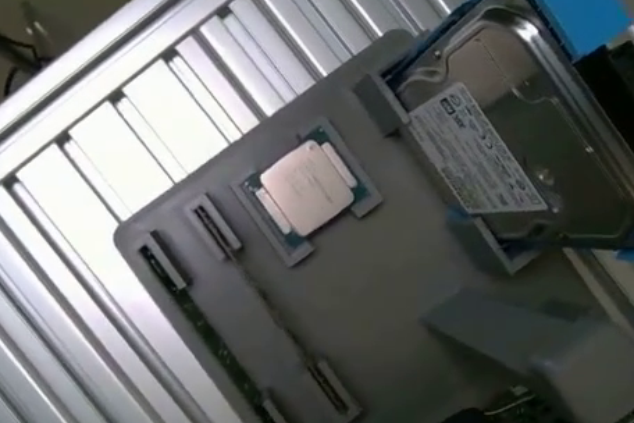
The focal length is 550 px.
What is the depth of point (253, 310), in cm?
31.3
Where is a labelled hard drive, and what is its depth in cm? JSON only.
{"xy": [522, 146], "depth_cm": 20.6}
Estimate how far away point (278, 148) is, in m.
0.31
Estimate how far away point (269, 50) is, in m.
0.32
